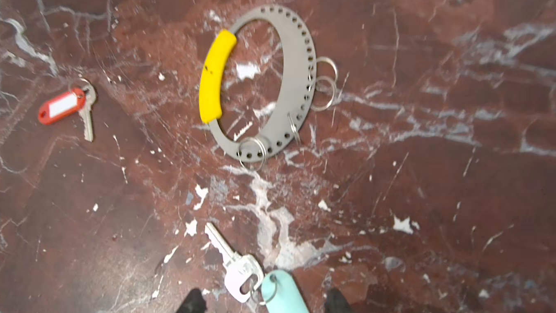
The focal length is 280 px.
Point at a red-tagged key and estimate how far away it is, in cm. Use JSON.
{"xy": [61, 106], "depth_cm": 25.4}
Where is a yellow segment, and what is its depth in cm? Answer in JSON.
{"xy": [226, 41], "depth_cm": 24.0}
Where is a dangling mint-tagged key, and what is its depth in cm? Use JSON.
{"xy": [286, 305], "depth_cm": 17.2}
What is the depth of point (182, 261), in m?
0.19
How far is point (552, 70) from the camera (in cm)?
18.8
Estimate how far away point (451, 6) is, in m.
0.22
